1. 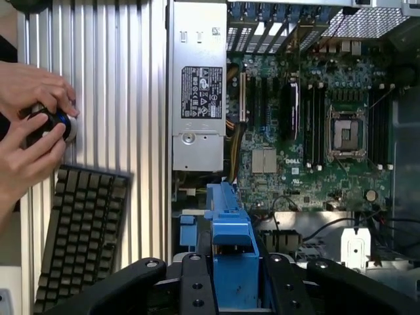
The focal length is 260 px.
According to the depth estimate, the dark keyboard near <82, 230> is 0.46 m from the camera.
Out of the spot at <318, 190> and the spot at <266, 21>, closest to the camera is the spot at <266, 21>.
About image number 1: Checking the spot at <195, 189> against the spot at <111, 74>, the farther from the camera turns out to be the spot at <111, 74>.
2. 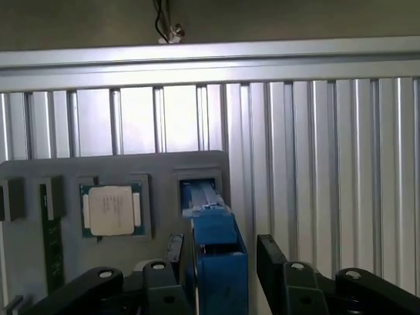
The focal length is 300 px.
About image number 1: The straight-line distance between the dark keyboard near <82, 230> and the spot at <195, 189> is 0.23 m.
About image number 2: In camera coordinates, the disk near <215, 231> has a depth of 0.12 m.
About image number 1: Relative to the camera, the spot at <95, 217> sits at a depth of 0.46 m.
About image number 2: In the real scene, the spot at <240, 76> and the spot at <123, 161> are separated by 0.13 m, point to point.
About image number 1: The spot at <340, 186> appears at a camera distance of 0.48 m.
